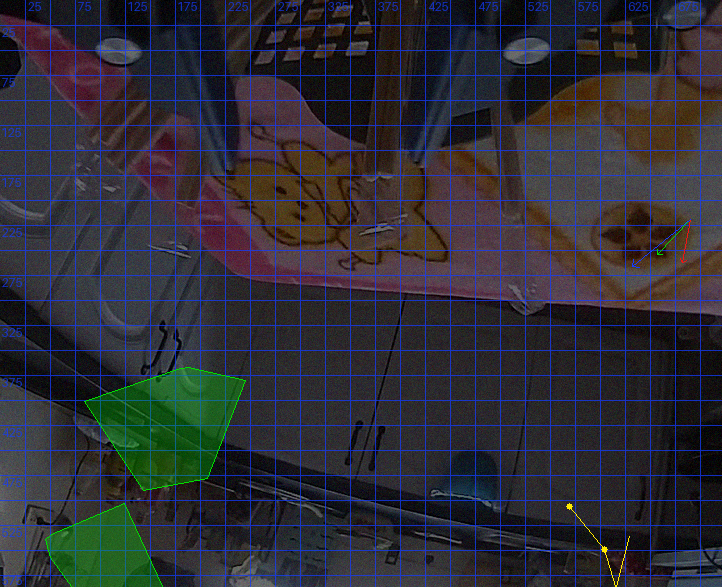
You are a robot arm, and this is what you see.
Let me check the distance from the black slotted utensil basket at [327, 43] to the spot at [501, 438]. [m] 1.34 meters
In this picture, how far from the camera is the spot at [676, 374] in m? 1.36 meters
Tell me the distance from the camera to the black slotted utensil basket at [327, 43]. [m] 0.21 meters
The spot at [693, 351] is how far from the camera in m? 1.28 meters
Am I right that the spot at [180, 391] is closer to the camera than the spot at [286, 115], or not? no
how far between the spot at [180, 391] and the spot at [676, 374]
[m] 1.36 meters
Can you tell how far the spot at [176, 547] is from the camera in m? 1.80 meters
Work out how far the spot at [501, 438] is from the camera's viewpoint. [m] 1.39 meters
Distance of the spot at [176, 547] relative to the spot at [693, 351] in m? 1.87 meters
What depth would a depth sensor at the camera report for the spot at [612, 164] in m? 0.35 meters
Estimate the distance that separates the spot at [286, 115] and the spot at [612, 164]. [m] 0.25 meters
